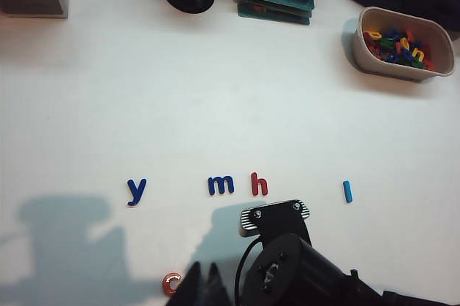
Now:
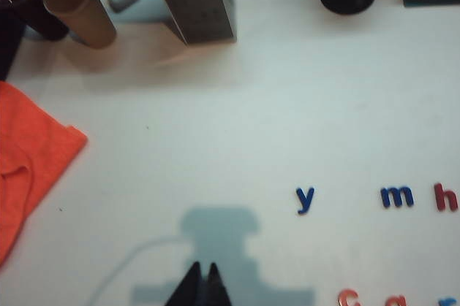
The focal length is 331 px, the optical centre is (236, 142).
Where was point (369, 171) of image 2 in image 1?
[199, 162]
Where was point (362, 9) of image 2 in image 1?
[201, 10]
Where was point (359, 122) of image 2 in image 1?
[193, 116]
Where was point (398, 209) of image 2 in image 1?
[221, 196]
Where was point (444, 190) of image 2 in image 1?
[258, 178]
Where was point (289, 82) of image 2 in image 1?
[126, 71]
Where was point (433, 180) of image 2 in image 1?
[250, 170]
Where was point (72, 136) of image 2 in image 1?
out of view
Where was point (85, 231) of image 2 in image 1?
out of view
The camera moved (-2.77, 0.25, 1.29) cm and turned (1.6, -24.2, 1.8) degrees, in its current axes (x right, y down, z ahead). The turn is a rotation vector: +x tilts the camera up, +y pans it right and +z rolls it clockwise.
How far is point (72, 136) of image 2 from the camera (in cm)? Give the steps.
In image 1: out of view, so can't triangulate
Depth by eye ≈ 47.9 cm
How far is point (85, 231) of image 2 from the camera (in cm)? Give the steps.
In image 1: out of view, so can't triangulate
Depth by eye ≈ 44.6 cm
